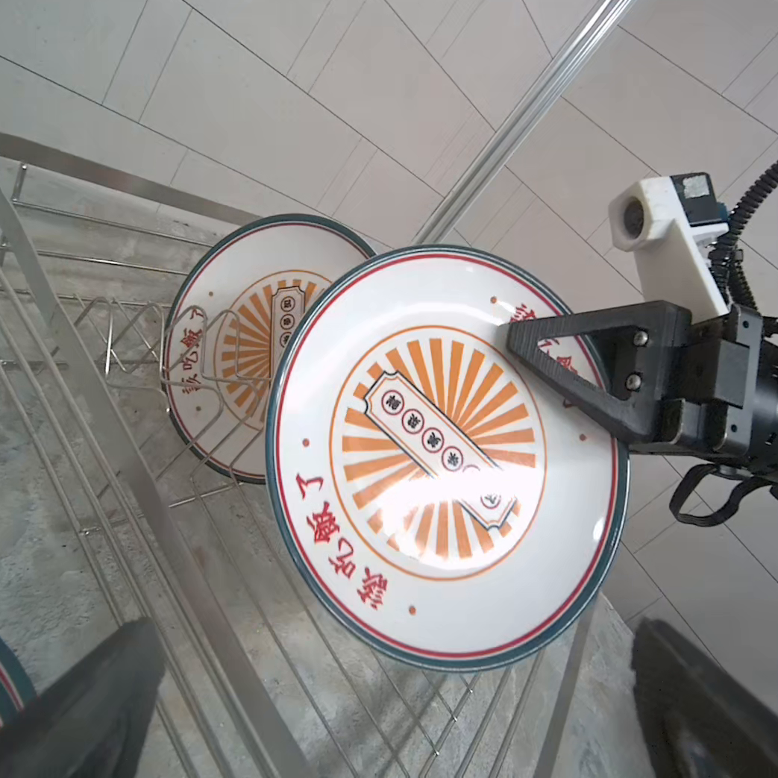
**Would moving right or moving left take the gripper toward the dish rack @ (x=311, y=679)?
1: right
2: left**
2

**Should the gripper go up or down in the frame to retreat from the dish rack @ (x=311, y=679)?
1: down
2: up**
2

